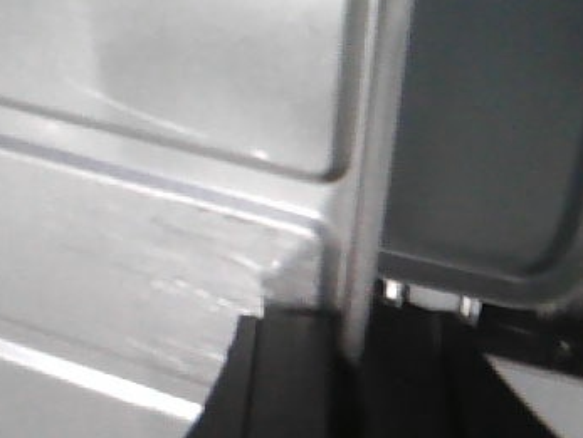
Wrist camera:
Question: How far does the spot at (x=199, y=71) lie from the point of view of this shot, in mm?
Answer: Close to 122 mm.

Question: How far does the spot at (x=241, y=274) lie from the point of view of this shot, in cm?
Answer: About 12.7 cm from the camera.

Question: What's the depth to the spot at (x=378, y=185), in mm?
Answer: Close to 121 mm.

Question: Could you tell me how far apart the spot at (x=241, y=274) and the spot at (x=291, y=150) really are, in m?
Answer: Looks like 0.021 m.

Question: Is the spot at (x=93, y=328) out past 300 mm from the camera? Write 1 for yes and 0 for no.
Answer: 0

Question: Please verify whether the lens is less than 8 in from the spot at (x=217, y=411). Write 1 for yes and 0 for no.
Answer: 1

